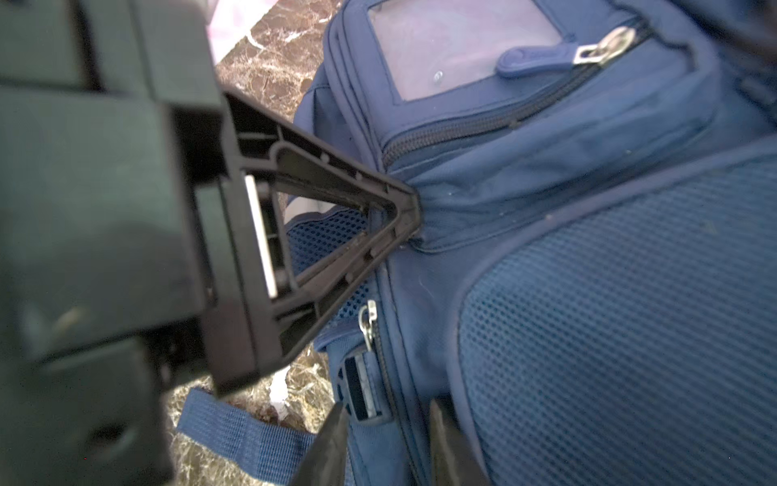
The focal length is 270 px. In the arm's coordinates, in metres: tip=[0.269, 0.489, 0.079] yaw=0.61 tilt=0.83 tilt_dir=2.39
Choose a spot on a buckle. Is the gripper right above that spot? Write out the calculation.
Buckle: pixel (361, 386)
Where the gripper would land: (393, 390)
Offset right in the picture: about -0.015 m
Offset up in the picture: about -0.001 m
Picture right, in the arm's axes = (cos(yaw), sin(yaw)) = (cos(0.61), sin(0.61)) = (0.820, 0.573)
Picture up, in the arm's axes = (-sin(yaw), cos(yaw)) = (-0.573, 0.820)
Move = offset right * picture right + offset up * picture up = -0.015 * (0.820, 0.573) + (-0.001) * (-0.573, 0.820) = (-0.012, -0.009) m
New position = tip + move = (0.269, 0.489) + (-0.012, -0.009) = (0.257, 0.480) m
Length of the move = sqrt((-0.012)^2 + (-0.009)^2) = 0.015 m
Lined up (within 0.02 m)? 0.015 < 0.02, so yes
